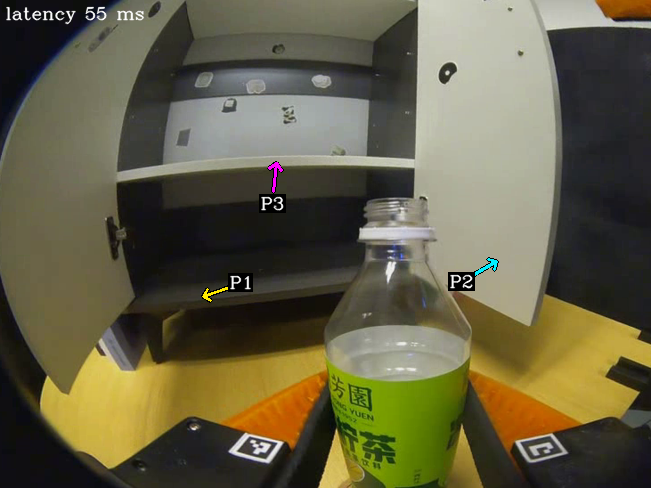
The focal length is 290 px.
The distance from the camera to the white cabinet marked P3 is 0.36 meters.
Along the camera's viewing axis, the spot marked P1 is 0.38 meters out.
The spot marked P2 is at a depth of 0.26 meters.
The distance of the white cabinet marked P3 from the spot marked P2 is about 0.30 meters.
